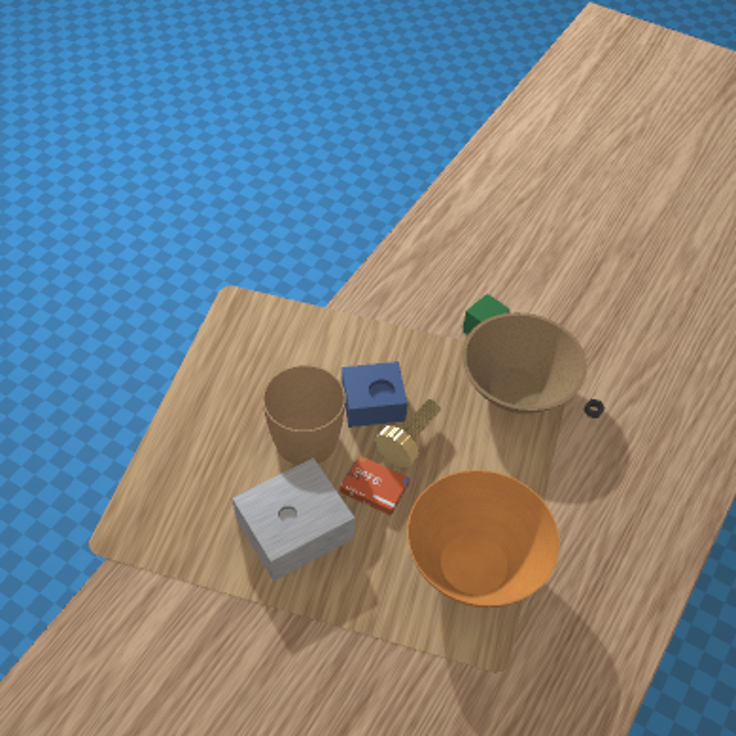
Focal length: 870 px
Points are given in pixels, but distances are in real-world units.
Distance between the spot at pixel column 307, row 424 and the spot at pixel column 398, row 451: 114 mm
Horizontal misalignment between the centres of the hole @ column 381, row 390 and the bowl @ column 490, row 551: 218 mm
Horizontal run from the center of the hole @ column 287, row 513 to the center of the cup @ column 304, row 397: 121 mm
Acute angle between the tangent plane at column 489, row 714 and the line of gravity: 90°
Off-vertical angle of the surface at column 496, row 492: 27°
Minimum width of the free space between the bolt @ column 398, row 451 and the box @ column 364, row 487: 11 mm
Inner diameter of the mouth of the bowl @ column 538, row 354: 130 mm
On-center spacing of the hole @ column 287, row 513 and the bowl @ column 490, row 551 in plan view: 192 mm
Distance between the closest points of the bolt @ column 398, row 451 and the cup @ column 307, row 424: 38 mm
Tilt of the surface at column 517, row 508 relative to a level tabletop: 61°
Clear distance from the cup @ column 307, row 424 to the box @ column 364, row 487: 28 mm
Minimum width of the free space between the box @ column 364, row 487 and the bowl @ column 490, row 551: 48 mm
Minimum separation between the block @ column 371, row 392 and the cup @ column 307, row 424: 10 mm
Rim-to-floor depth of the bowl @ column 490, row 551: 64 mm
